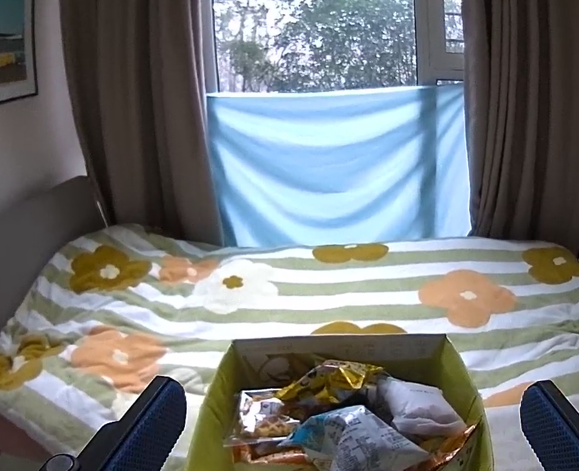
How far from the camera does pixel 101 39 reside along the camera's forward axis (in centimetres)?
135.3

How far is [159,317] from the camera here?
3.797 feet

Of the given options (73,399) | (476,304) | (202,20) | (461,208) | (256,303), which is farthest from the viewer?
(461,208)

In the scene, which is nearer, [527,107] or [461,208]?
[527,107]

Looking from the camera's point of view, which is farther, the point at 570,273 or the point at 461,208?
the point at 461,208

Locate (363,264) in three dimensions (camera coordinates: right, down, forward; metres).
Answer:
(0.247, 0.097, 1.318)

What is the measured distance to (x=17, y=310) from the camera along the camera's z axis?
3.523 feet

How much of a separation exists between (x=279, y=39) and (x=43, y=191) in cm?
114.3

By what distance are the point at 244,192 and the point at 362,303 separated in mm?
845

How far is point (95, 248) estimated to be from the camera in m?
1.398

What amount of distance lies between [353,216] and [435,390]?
4.401 feet

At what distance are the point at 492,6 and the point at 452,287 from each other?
1037 millimetres

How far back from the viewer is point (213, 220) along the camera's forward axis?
1.747m

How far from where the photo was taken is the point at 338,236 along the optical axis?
1761mm

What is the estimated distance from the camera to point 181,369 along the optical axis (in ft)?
3.073

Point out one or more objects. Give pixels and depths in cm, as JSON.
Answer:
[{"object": "floral striped quilt", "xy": [355, 299], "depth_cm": 116.1}]

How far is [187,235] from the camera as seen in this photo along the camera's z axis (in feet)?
5.812

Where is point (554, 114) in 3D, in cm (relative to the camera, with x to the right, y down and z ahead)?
(98.7, -49.0, 122.8)
